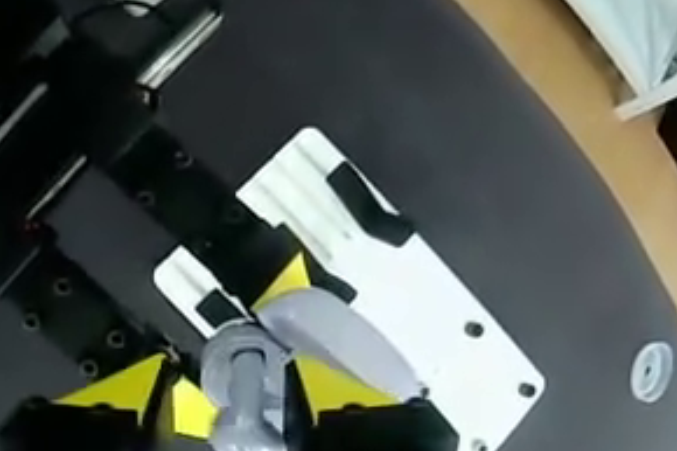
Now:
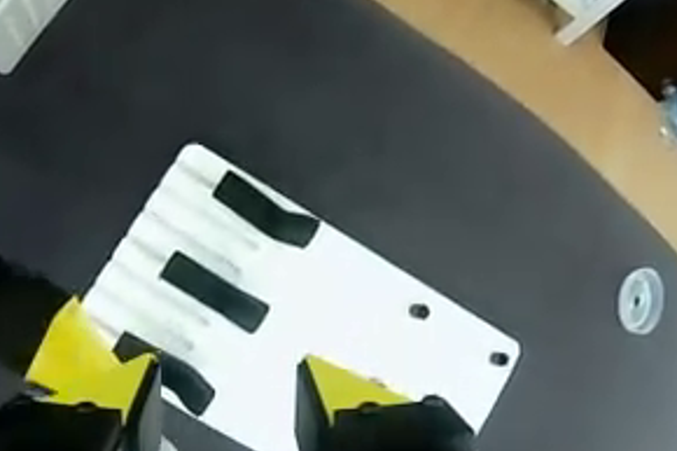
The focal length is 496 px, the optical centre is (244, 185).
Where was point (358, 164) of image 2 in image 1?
[450, 184]
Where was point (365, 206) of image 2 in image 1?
[449, 223]
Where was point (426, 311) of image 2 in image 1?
[479, 331]
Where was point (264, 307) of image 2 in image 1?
[352, 292]
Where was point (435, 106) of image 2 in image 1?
[524, 148]
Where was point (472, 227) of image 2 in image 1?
[532, 265]
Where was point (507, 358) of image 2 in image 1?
[534, 391]
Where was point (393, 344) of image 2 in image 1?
[446, 354]
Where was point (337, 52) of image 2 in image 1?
[451, 77]
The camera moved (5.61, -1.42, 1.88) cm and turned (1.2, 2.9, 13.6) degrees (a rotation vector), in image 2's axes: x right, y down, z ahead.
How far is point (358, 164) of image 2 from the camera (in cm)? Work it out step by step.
In image 1: (450, 184)
Lens distortion: too large to triangulate
Depth ≈ 35.3 cm
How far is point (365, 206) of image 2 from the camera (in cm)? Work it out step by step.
In image 1: (449, 223)
Lens distortion: too large to triangulate
Depth ≈ 34.7 cm
